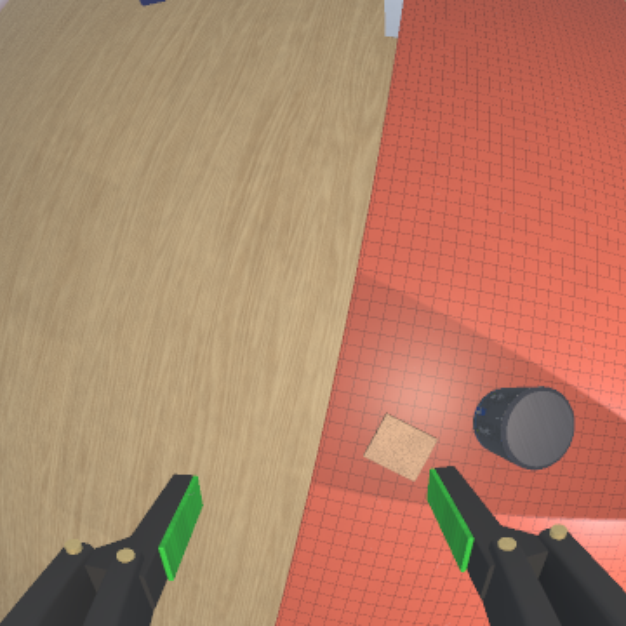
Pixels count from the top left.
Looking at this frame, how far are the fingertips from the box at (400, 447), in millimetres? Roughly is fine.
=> 298 millimetres
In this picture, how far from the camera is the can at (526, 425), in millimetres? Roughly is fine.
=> 291 millimetres
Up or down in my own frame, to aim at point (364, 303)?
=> Up
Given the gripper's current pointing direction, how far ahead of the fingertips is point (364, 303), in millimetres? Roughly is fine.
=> 334 millimetres
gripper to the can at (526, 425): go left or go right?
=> Right
